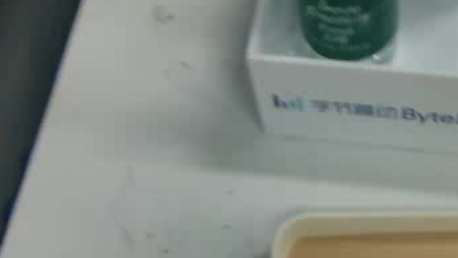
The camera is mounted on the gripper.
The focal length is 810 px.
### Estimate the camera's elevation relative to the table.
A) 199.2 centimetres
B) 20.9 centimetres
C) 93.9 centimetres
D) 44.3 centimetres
D

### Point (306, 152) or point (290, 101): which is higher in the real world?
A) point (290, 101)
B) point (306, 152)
A

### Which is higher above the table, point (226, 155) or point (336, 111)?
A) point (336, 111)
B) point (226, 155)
A

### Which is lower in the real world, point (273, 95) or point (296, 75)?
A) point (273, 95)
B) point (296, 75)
A

